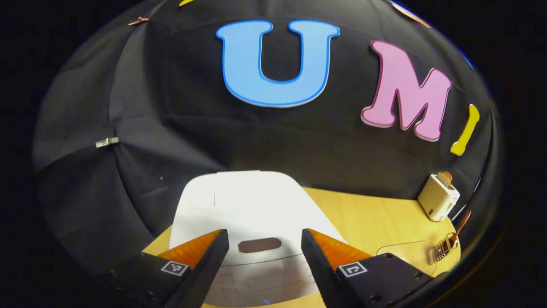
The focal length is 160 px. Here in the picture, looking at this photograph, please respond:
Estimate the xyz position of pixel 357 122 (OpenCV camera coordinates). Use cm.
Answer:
(23.5, -10.2, 38.5)

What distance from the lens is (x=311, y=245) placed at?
11.0 cm

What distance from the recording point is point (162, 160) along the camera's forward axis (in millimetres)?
566

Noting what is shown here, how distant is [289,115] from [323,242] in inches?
14.60

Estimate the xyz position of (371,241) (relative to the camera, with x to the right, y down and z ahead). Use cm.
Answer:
(30.3, 29.4, 33.6)

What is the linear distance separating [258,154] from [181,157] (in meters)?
0.344

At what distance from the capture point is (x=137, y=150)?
475mm

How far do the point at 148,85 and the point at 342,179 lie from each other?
2.794 feet

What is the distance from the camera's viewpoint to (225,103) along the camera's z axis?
43.2 cm

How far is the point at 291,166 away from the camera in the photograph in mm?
531

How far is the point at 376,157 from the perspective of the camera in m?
0.438

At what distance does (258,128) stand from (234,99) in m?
0.122

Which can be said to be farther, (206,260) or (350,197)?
(350,197)

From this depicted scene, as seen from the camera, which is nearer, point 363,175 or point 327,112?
point 327,112

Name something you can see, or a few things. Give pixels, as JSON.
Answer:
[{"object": "cooker", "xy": [242, 212]}, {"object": "toaster", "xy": [437, 203]}]

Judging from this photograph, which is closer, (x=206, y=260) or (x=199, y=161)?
(x=206, y=260)

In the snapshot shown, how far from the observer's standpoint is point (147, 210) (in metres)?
0.523

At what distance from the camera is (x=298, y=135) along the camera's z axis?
453 mm
